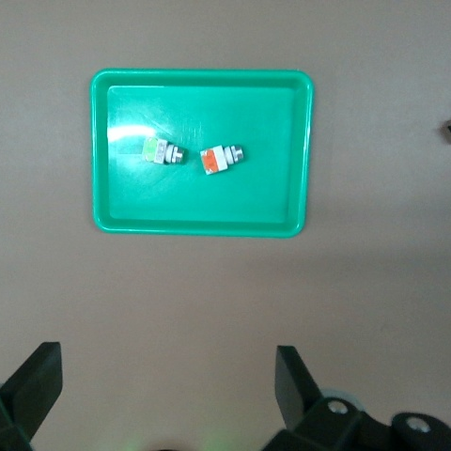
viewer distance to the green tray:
57.2 cm
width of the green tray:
33.6 cm
